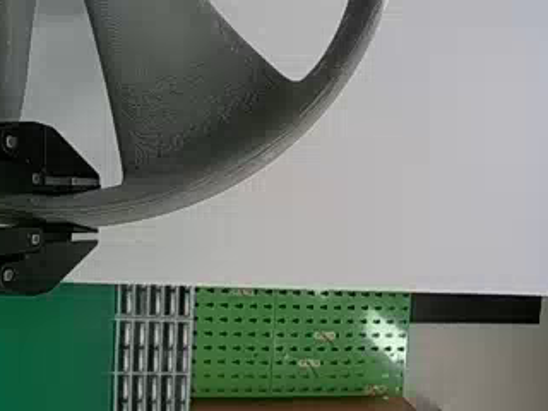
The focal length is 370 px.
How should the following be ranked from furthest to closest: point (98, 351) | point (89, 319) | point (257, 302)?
1. point (257, 302)
2. point (98, 351)
3. point (89, 319)

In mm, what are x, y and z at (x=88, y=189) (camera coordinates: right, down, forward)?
(-73, -6, 140)

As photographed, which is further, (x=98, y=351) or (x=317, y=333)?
(x=317, y=333)

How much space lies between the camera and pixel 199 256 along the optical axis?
1.194ft

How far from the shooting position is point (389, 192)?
0.395 m

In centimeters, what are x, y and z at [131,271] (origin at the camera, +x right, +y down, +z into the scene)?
(-14.1, 6.5, 35.3)

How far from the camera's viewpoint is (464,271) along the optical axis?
410 millimetres

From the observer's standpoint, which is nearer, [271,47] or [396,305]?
[271,47]

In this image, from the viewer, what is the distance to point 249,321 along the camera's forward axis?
1.265 meters

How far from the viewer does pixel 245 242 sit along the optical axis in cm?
37.1

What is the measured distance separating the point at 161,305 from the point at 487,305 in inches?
49.33

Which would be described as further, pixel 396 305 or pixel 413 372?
pixel 413 372

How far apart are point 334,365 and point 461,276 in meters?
1.036

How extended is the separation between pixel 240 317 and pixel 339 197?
97.6 centimetres

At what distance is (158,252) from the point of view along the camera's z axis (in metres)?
0.357

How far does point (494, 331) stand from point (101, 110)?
5.589ft

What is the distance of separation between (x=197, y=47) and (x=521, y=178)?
40.0cm

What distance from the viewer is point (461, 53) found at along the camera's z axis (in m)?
0.405

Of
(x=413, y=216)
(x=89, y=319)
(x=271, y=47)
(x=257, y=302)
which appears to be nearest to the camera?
(x=271, y=47)

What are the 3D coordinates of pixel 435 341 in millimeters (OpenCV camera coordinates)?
(638, 540, 1500)

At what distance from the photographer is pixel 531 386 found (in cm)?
158.4

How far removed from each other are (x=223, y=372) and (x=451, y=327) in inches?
36.06

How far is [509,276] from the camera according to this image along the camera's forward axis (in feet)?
1.375
